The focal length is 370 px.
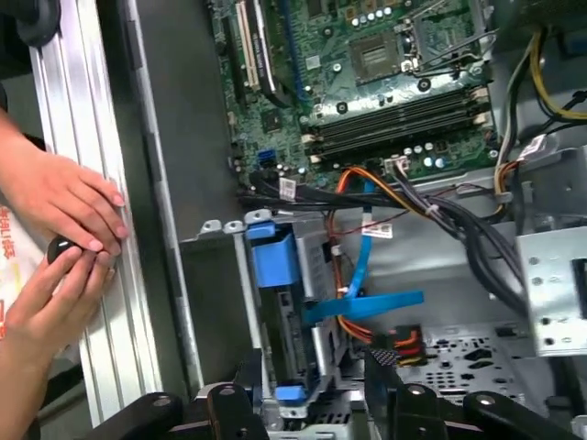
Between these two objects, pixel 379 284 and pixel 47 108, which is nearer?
pixel 379 284

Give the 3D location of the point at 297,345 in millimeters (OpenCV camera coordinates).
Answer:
(4, 76, 227)

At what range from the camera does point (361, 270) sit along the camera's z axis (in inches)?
11.63

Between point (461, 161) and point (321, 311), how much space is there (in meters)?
0.212

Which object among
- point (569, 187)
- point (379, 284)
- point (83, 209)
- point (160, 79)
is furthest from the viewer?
point (83, 209)

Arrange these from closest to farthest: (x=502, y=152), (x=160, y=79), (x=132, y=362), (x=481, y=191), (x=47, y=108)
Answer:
(x=160, y=79) < (x=502, y=152) < (x=481, y=191) < (x=132, y=362) < (x=47, y=108)

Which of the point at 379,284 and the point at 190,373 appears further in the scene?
the point at 379,284

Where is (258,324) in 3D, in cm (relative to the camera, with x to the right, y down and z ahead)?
(-2.1, 6.4, 23.2)

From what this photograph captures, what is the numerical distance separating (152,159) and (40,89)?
1.287ft

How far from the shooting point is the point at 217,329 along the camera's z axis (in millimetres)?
297

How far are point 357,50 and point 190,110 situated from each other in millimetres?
164

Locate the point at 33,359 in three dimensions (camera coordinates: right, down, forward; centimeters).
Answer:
(-32.6, 17.2, 45.5)

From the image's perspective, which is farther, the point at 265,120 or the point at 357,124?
the point at 265,120

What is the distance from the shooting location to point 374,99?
0.336 metres

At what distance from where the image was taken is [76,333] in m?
0.439

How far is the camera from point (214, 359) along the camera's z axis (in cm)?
27.8

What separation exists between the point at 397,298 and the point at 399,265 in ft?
0.543

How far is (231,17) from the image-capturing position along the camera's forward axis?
374mm

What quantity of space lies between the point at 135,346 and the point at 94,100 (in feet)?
1.063

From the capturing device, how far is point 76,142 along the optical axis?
482 mm

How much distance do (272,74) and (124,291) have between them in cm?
33.5

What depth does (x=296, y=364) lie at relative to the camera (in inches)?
8.95

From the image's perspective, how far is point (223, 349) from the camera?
0.295 meters
